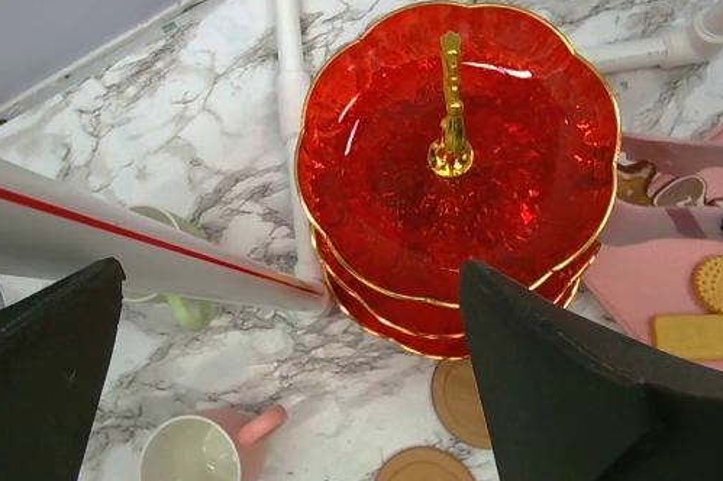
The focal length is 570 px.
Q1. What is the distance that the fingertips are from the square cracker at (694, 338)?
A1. 17.4 inches.

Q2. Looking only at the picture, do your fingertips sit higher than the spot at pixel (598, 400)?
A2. Yes.

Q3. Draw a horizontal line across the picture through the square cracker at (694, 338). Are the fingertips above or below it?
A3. Above.

